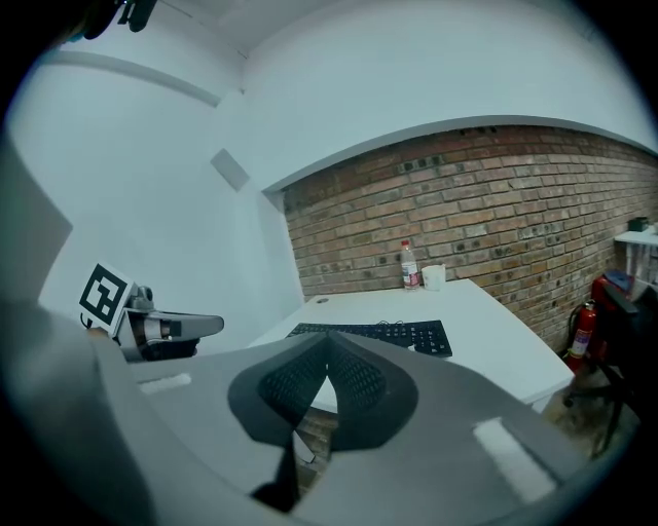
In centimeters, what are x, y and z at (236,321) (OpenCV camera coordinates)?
(-44.6, 30.4, 66.4)

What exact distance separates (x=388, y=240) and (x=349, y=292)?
1.097 feet

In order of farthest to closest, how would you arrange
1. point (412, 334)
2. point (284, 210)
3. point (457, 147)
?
point (284, 210), point (457, 147), point (412, 334)

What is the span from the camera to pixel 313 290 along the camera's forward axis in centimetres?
91.0

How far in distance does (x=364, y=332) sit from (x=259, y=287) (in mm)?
609

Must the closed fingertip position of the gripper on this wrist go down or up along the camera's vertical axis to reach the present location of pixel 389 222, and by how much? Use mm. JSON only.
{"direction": "up", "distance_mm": 222}

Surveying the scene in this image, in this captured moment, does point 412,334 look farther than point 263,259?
No

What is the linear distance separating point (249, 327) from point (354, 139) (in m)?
1.000

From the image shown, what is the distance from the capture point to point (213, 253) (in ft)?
2.065

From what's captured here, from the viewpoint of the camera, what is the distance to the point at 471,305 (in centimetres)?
37.6

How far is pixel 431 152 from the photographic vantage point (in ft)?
1.833

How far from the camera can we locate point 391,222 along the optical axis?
68.8 cm

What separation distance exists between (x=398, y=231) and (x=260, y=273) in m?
0.720

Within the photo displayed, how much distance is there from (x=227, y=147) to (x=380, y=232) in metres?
0.996

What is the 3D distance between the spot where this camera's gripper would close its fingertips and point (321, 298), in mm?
747

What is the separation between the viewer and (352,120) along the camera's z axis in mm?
531

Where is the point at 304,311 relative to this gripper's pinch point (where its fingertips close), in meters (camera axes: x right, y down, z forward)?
(-0.105, 0.193, 0.586)

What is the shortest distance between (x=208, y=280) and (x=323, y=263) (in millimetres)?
576

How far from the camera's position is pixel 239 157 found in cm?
69.1

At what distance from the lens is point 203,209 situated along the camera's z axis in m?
0.604

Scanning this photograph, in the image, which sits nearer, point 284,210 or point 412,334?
point 412,334

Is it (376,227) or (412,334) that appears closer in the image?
(412,334)

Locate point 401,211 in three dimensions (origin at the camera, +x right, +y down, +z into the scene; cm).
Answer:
(33.1, -21.7, 66.1)

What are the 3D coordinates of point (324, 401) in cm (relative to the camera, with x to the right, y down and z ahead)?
(-0.9, 25.9, 22.4)

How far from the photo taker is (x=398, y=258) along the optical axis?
2.280ft

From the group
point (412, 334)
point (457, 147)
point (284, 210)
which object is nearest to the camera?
point (412, 334)

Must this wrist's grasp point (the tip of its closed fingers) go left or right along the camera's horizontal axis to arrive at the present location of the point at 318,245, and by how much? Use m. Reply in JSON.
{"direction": "left", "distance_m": 0.053}
